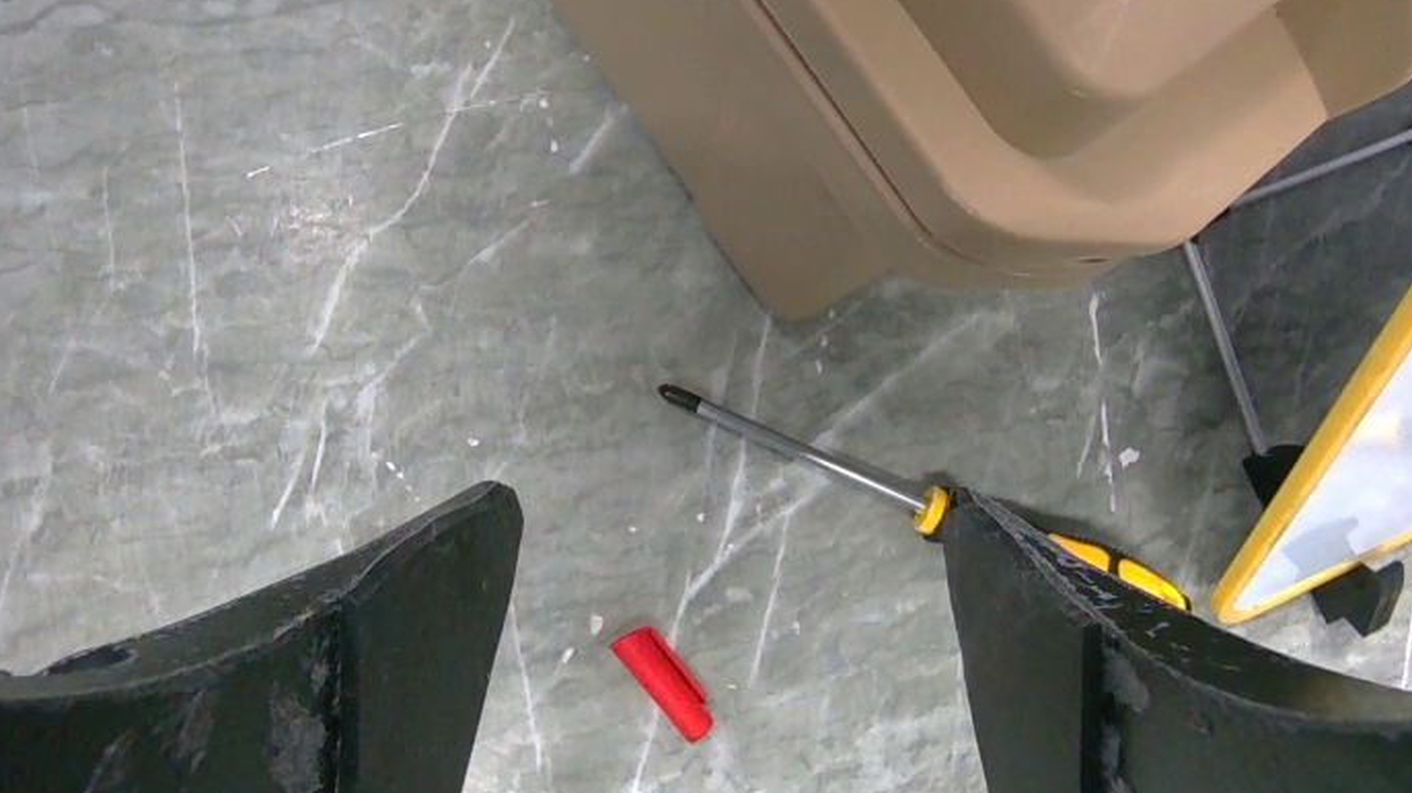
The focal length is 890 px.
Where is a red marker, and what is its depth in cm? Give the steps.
Location: (648, 658)
Edges: (629, 634), (709, 730)
Size in pixels = sqrt((709 - 629)^2 + (730 - 634)^2) = 125 px
Actual size ≈ 4.1 cm
Distance from the camera = focal length * actual size / size in pixels = 890 * 4.1 / 125 = 29.2 cm
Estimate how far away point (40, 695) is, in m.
0.054
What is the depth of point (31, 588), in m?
0.261
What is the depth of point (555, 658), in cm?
28.8
